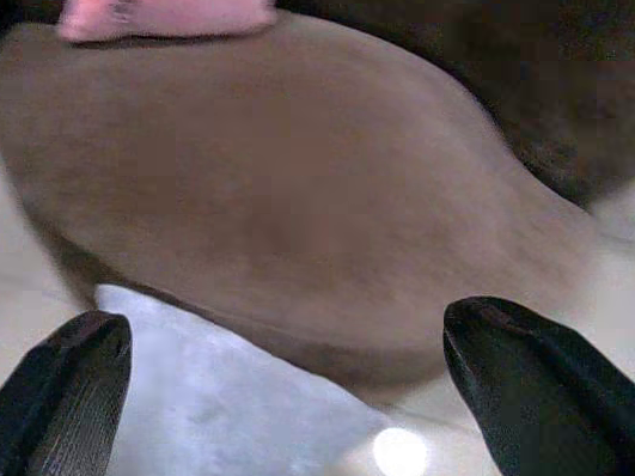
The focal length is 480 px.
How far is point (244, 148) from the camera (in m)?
0.52
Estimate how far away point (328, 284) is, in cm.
47.9
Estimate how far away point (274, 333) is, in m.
0.49
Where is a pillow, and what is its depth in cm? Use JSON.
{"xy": [99, 11], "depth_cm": 56.8}
